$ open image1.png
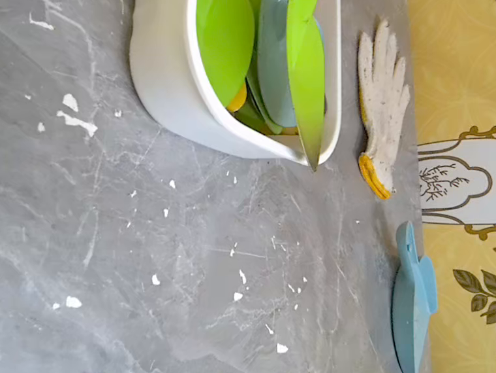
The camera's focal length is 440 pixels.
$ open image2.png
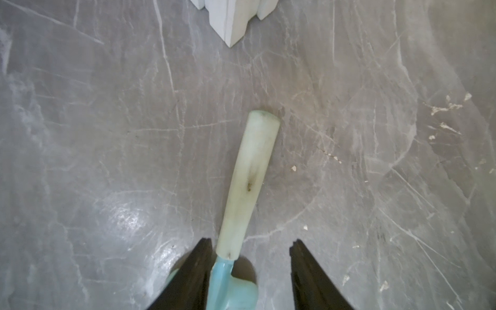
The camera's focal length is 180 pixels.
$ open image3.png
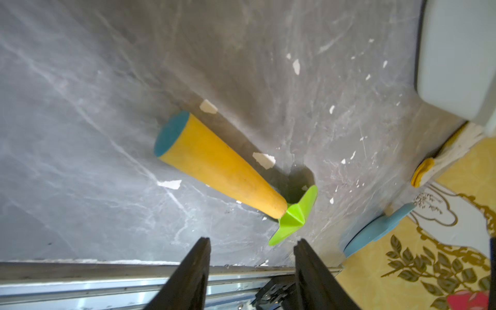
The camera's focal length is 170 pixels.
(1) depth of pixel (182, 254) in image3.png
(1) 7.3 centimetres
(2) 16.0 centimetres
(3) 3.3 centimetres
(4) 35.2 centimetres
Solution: 2
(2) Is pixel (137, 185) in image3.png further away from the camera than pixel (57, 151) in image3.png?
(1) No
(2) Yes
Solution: 2
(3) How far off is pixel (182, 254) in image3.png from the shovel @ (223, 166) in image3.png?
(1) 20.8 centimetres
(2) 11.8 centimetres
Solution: 2
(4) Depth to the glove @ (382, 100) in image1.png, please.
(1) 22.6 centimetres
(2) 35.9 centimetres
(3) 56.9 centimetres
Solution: 3
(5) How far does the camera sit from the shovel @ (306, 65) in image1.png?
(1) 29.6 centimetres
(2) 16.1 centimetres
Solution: 1
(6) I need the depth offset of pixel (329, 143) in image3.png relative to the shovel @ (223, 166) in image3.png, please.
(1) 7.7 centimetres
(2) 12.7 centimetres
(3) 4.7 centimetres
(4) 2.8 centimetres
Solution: 1
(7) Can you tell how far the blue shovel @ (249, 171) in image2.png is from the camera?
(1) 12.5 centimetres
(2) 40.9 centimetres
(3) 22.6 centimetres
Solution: 1
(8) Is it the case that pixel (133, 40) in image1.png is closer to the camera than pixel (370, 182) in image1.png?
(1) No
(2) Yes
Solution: 2
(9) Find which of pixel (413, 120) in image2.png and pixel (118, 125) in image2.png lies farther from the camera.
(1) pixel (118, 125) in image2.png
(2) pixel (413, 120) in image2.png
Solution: 2
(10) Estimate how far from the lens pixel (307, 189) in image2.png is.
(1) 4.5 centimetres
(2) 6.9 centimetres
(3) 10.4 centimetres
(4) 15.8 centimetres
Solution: 4
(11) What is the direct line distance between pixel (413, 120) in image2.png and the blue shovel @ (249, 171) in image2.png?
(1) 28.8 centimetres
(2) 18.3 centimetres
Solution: 2
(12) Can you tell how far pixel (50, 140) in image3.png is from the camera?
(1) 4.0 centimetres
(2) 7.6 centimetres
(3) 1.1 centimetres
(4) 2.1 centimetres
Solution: 2
